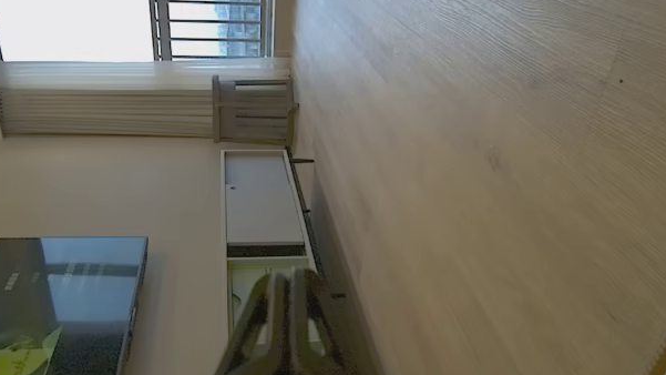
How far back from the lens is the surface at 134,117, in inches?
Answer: About 151.7 inches.
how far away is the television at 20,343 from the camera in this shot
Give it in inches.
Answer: About 77.6 inches.
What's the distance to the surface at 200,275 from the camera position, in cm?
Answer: About 251.3 centimetres.
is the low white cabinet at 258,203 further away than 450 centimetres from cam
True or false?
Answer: False.
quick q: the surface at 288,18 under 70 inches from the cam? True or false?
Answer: False.
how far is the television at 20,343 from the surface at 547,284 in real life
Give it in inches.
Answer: About 75.4 inches.
